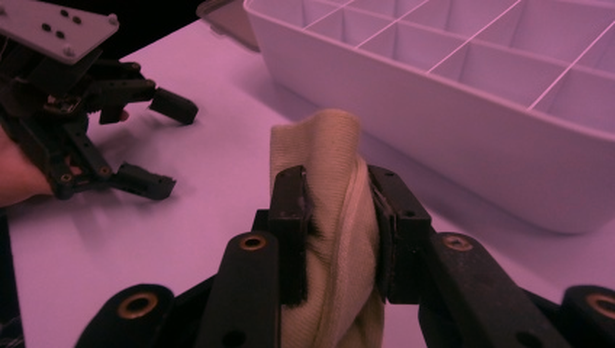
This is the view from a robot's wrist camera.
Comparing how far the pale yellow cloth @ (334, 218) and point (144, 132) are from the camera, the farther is point (144, 132).
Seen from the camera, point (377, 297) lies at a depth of 8.7 centimetres.
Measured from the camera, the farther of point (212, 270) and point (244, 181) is point (244, 181).
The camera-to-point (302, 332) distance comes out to 7.6 centimetres.
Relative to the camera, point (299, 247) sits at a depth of 7.5 centimetres.
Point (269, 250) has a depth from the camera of 6.8 centimetres.
